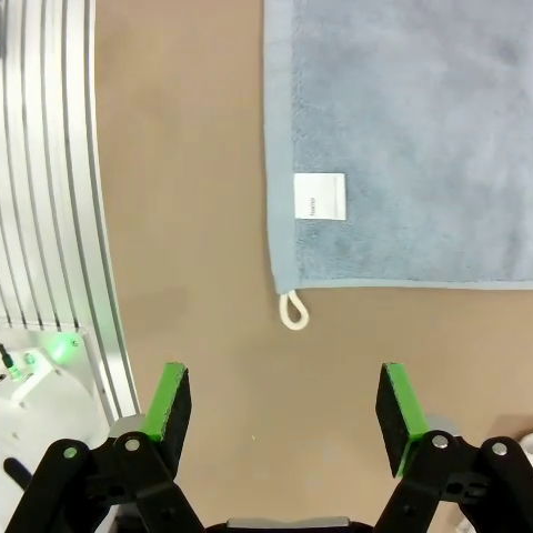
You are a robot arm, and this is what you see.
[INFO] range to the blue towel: 0.242 m
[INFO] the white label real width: 0.034 m
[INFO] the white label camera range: 0.264 m
